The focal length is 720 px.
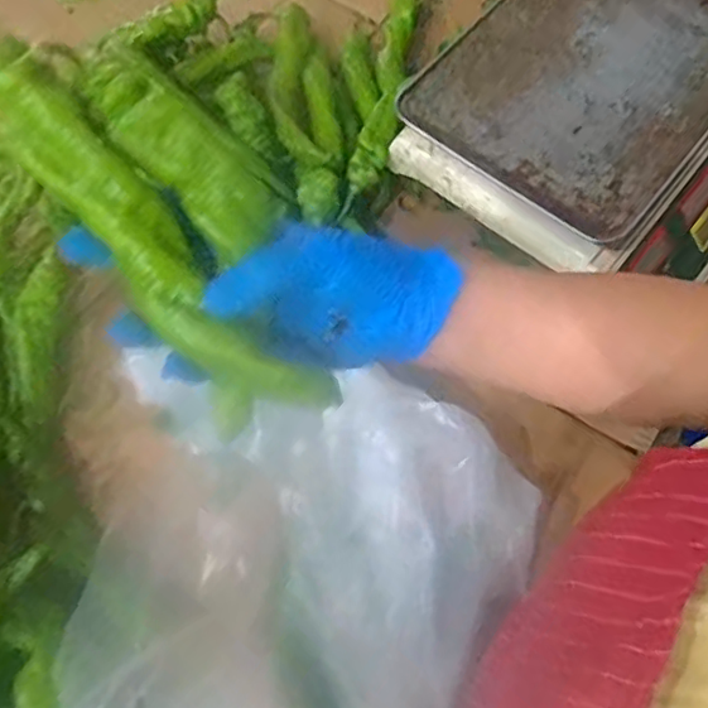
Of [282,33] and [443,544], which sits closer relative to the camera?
[443,544]

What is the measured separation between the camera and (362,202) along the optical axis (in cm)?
67.2

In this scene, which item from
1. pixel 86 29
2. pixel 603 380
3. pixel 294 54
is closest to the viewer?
pixel 603 380

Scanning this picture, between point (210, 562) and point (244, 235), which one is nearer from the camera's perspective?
point (244, 235)

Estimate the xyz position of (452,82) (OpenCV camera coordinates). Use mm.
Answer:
(90, -248, 627)

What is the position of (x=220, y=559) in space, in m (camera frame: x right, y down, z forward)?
(-0.093, 0.147, 0.556)

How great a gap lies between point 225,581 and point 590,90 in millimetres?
503

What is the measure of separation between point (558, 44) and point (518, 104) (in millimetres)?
79

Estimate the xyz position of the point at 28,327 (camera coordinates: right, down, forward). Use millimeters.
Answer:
(-269, -25, 649)

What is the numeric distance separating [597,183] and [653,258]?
84mm

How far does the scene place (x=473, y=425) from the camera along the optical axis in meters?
0.549

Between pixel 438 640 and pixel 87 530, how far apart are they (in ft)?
0.951

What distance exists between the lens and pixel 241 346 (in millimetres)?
342

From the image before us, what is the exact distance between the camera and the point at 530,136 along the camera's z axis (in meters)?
0.598

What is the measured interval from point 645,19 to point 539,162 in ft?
0.651

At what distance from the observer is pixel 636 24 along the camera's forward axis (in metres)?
0.623

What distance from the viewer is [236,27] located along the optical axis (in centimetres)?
76.6

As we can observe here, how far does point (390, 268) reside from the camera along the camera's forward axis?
0.374 m

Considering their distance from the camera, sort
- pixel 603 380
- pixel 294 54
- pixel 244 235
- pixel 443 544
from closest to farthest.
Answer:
pixel 244 235
pixel 603 380
pixel 443 544
pixel 294 54

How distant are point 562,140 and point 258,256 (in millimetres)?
357

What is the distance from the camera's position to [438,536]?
20.22 inches

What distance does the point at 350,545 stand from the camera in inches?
20.32

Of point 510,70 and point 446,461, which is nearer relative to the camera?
point 446,461
